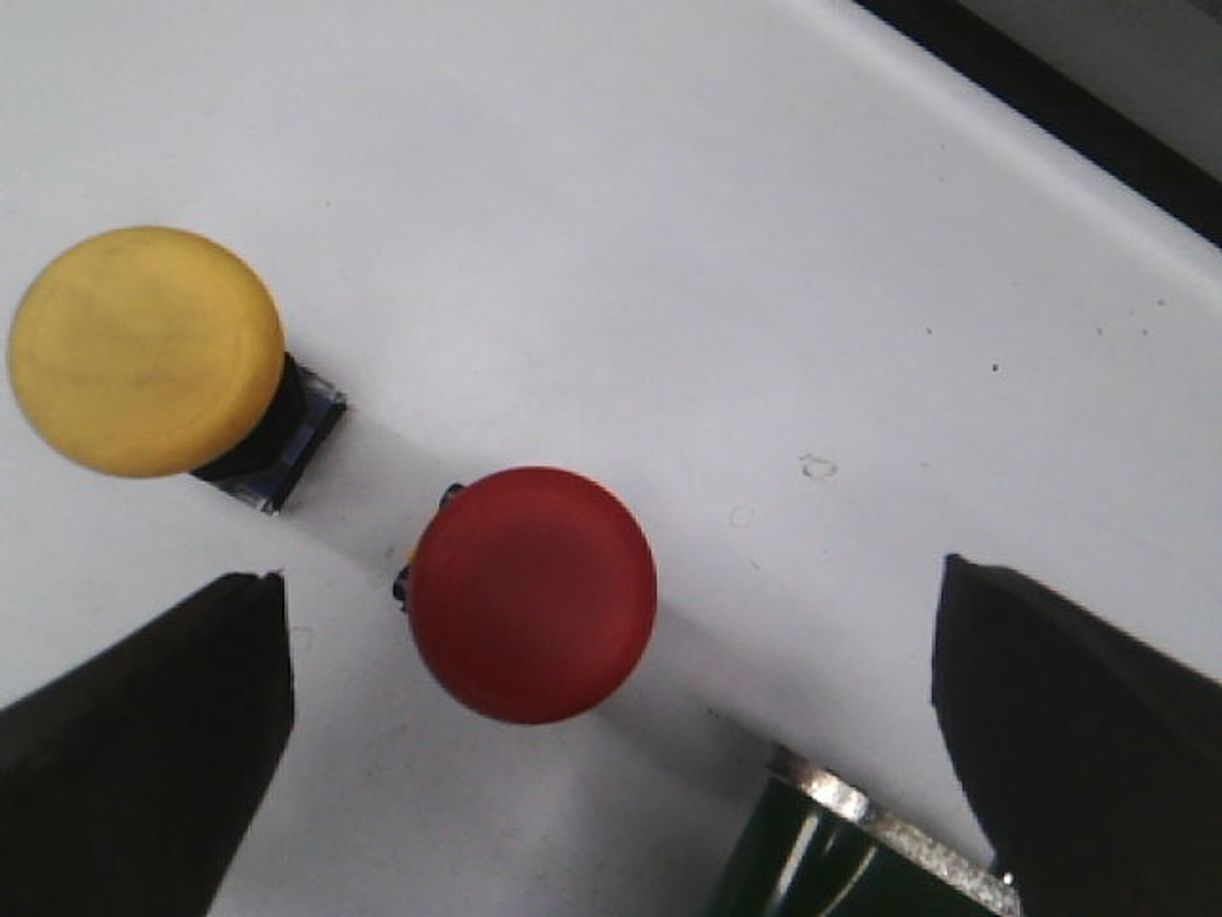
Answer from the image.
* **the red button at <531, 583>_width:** 1.5 inches
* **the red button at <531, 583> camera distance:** 5.7 inches
